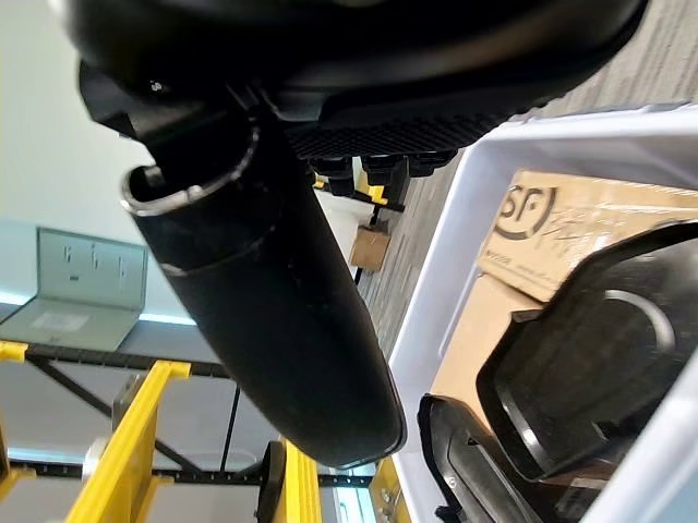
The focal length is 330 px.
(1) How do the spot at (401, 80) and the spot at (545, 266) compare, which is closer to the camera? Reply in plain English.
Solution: In the comparison between the spot at (401, 80) and the spot at (545, 266), the closer to the camera is the spot at (401, 80).
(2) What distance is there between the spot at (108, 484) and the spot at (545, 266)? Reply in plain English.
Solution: The spot at (108, 484) and the spot at (545, 266) sit about 83.0 centimetres from each other.
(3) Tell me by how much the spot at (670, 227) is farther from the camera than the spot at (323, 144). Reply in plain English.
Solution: Taking the spot at (323, 144) as the reference, the spot at (670, 227) is farther away by 18.6 centimetres.
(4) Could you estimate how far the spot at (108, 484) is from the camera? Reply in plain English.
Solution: The range from the camera to the spot at (108, 484) is 62.2 centimetres.
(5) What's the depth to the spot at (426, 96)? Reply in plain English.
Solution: The camera depth at the spot at (426, 96) is 5.1 centimetres.
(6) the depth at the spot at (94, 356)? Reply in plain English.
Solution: The distance between the camera and the spot at (94, 356) comes out to 96.1 centimetres.
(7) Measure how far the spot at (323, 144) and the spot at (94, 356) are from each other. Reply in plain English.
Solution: As the crow flies, the spot at (323, 144) to the spot at (94, 356) is 118.1 centimetres.
